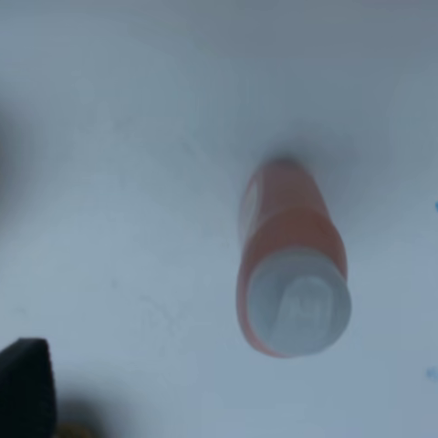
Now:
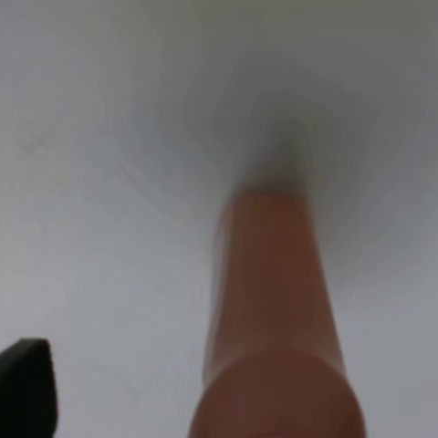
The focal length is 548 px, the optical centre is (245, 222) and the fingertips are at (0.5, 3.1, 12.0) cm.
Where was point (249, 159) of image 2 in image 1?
[272, 144]
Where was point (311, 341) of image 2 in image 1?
[315, 208]
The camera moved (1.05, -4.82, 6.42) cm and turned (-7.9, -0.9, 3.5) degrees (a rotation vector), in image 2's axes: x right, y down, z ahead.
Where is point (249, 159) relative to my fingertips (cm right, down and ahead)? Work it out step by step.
Match in image 1: (272, 144)
Lens distortion: small
Corrected for the turn = (272, 144) rotated by (7.9, 0.9, -3.5) degrees = (274, 63)
Parallax in y = 63 - 159 = -96 px
Pixels from centre = 63 - 222 = -159 px
Depth = (focal length * move down - pixels from centre * move ahead) / parallax = (548 * (-4.82) - (-159) * 6.42) / (-96) = (-2641.36 - (-1020.78)) / (-96) = -1620.58 / (-96) = 16.9 cm
Right of the camera = (x - centre x) * depth / focal length = (249 - 245) * 16.9 / 548 = 0.1 cm
Down from the camera = (y - centre y) * depth / focal length = (159 - 222) * 16.9 / 548 = -1.9 cm
From the fingertips = (right, down, depth) - fingertips = (0.1, -1.9, 16.9) - (0.5, 3.1, 12.0) = (-0.4, -5.0, 4.9) cm
If I closed now, would that point be between the fingertips? no
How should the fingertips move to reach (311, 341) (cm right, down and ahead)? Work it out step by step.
Match in image 1: (315, 208)
Lens distortion: small
Corrected for the turn = (315, 208) rotated by (7.9, 0.9, -3.5) degrees = (321, 127)
Parallax in y = 127 - 341 = -214 px
Pixels from centre = 127 - 222 = -95 px
Depth = (focal length * move down - pixels from centre * move ahead) / parallax = (548 * (-4.82) - (-95) * 6.42) / (-214) = (-2641.36 - (-609.9)) / (-214) = -2031.46 / (-214) = 9.5 cm
Right of the camera = (x - centre x) * depth / focal length = (311 - 245) * 9.5 / 548 = 1.1 cm
Down from the camera = (y - centre y) * depth / focal length = (341 - 222) * 9.5 / 548 = 2.1 cm
From the fingertips = (right, down, depth) - fingertips = (1.1, 2.1, 9.5) - (0.5, 3.1, 12.0) = (0.6, -1.0, -2.5) cm
If I closed now, would that point be between the fingertips? no
